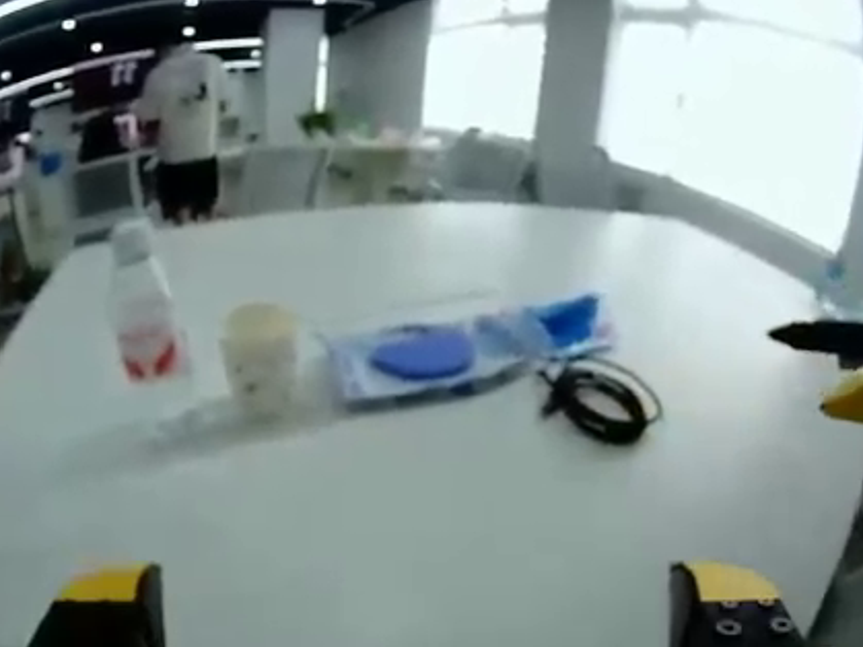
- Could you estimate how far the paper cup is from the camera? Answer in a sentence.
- It's 316 mm away.
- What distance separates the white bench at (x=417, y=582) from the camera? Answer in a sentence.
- That's 243 mm.
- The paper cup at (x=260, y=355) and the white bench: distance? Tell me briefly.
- Best guess: 197 mm.
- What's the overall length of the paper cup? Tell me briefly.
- Around 93 mm, longest side.
